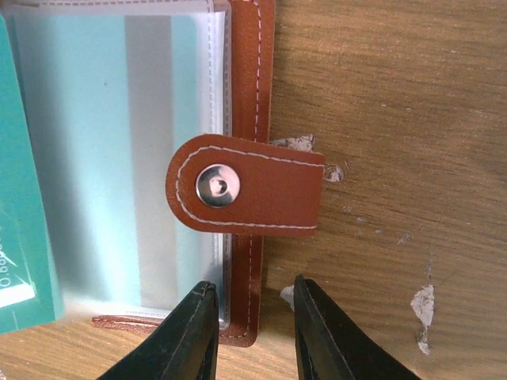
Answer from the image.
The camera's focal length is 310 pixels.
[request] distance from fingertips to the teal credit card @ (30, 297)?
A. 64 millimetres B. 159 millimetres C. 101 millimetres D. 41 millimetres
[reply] A
